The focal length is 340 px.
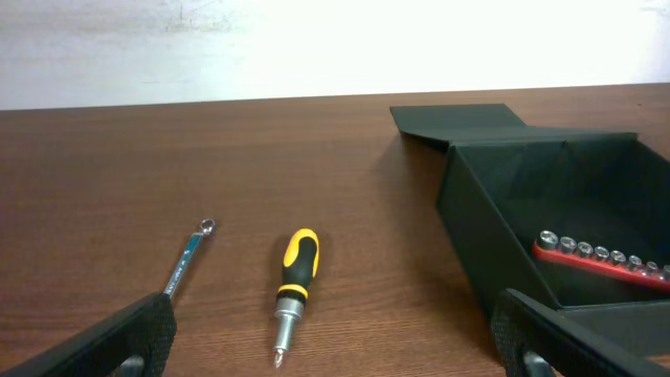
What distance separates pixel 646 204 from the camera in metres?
0.334

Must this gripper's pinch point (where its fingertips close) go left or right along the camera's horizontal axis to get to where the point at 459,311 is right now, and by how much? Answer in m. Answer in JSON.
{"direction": "right", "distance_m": 0.104}

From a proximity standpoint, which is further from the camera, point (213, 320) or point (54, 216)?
point (54, 216)

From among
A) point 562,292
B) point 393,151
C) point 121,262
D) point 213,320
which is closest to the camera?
point 213,320

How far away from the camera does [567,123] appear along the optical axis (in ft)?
1.759

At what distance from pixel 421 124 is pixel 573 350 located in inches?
19.09

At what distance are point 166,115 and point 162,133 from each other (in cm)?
5.5

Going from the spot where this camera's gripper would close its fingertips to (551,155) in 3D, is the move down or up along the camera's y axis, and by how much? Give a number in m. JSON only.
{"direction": "up", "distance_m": 0.067}

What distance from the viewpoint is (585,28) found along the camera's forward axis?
0.580 m

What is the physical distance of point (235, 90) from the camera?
0.575m

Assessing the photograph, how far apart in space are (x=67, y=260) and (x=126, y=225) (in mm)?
57

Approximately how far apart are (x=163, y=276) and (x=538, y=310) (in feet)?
1.013

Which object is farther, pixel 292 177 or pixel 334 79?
pixel 334 79

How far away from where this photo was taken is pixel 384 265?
1.044 ft

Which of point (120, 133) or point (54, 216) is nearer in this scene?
point (54, 216)

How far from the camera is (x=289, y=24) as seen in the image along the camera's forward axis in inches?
20.49

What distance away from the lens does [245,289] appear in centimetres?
29.6

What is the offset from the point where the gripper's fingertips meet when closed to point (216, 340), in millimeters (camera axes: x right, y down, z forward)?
(-91, 83, 165)

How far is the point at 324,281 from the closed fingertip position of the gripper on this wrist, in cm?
21.4

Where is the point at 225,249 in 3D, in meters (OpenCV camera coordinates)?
(-0.107, 0.059, 0.331)

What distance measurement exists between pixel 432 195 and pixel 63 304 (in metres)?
0.372

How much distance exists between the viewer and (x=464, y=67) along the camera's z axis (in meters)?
0.599

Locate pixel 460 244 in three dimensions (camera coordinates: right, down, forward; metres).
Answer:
(0.119, 0.053, 0.323)

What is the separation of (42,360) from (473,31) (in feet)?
2.116

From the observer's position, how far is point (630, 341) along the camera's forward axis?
0.200 m

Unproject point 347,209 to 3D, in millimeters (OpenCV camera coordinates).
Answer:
(13, 23, 377)

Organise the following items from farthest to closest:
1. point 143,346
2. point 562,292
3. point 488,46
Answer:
point 488,46 → point 562,292 → point 143,346
